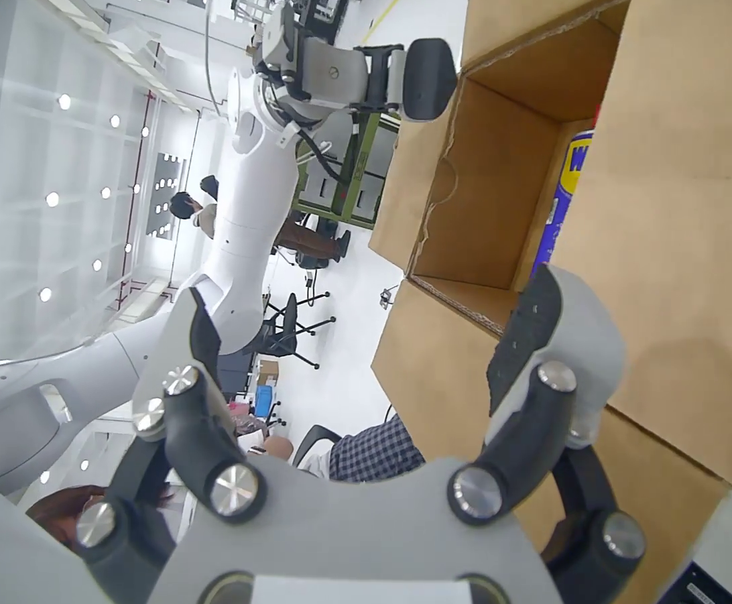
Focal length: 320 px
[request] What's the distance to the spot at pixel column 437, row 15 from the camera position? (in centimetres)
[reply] approximately 205.2 centimetres
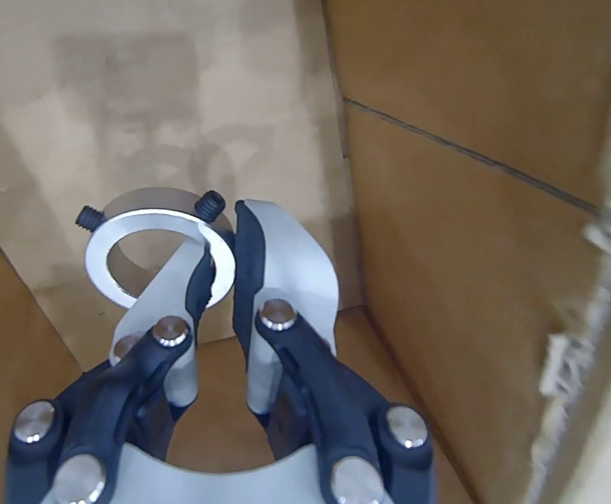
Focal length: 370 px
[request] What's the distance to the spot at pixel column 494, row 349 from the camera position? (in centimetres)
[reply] approximately 12.9 centimetres
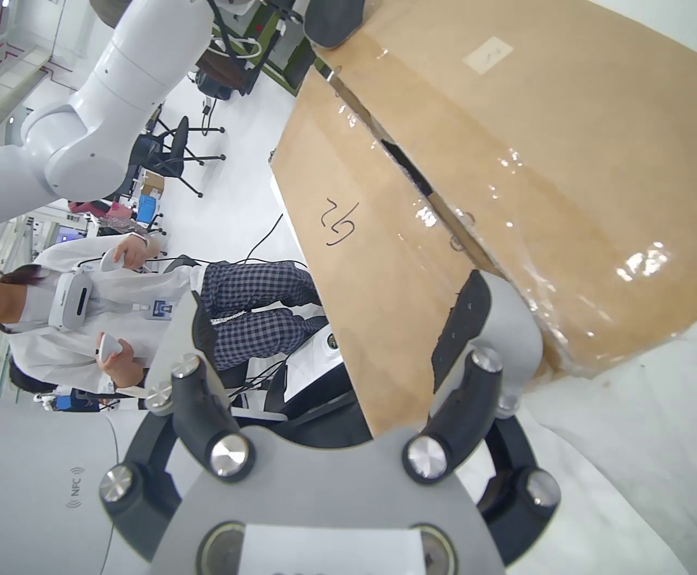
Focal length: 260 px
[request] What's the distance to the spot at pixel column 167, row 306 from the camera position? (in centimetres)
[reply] approximately 80.9 centimetres
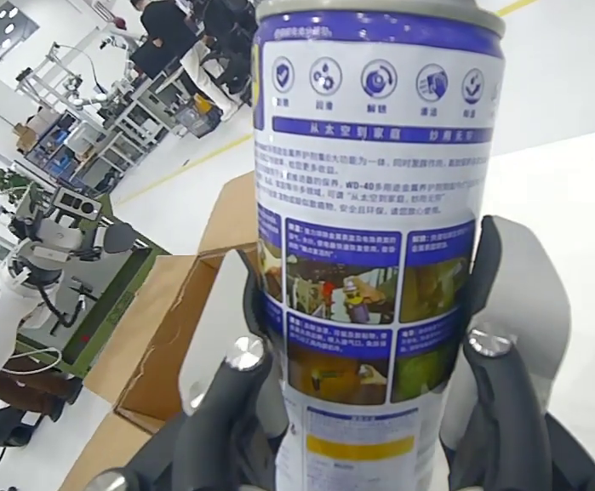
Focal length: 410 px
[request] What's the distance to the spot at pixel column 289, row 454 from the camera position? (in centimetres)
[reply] approximately 11.7 centimetres
